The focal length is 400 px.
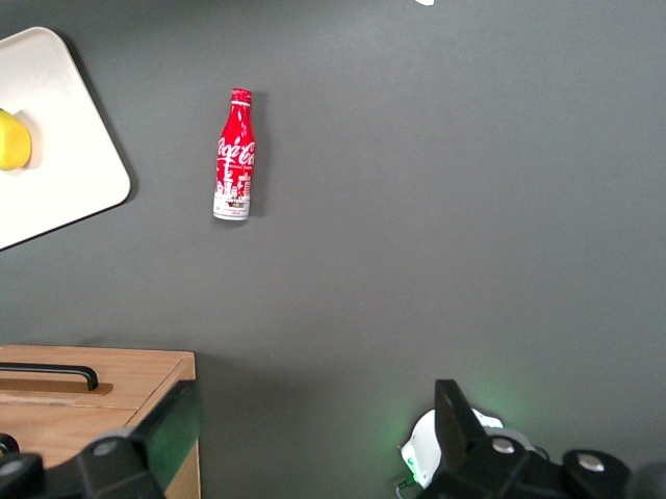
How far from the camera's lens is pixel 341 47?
0.589 meters

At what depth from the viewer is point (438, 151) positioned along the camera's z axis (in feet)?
2.034

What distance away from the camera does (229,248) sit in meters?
0.652

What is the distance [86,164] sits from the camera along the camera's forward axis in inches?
24.45

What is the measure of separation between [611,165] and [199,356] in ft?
2.429

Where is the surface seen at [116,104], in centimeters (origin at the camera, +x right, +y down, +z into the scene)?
(-33.8, -22.2, 60.5)

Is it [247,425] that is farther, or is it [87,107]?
[247,425]

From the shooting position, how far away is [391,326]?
68.0 cm

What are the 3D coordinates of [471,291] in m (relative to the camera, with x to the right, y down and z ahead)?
(0.223, 0.069, 0.667)

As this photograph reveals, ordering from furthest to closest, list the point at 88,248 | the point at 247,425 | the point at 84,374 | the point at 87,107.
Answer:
the point at 247,425, the point at 88,248, the point at 87,107, the point at 84,374

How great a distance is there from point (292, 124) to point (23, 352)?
58.5 cm

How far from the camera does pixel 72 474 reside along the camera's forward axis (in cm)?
9.5

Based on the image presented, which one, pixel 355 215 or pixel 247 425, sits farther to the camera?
pixel 247 425

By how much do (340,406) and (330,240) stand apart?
0.984ft

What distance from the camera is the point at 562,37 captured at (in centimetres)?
58.5

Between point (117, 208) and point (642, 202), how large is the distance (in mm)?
837

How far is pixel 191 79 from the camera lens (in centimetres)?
59.8

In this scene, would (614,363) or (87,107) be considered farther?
(614,363)

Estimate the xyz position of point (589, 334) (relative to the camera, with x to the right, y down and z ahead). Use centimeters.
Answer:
(42.9, 14.4, 67.8)

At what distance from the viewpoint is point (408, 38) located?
0.587 meters

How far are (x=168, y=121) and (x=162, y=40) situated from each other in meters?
0.116

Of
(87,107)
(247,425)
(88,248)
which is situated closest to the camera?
(87,107)

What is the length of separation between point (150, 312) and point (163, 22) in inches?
17.87
